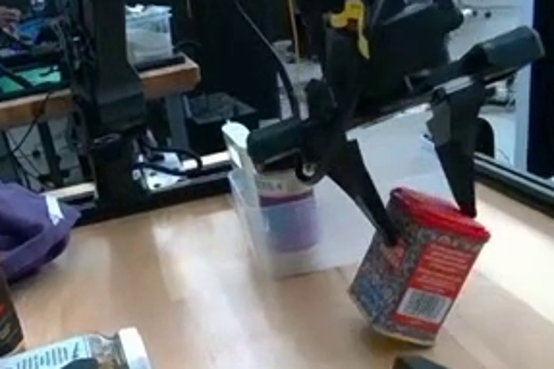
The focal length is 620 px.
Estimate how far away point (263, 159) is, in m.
0.400
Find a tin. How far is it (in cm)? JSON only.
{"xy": [417, 267], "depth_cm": 39.5}
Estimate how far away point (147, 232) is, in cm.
69.3
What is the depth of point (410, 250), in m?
0.395
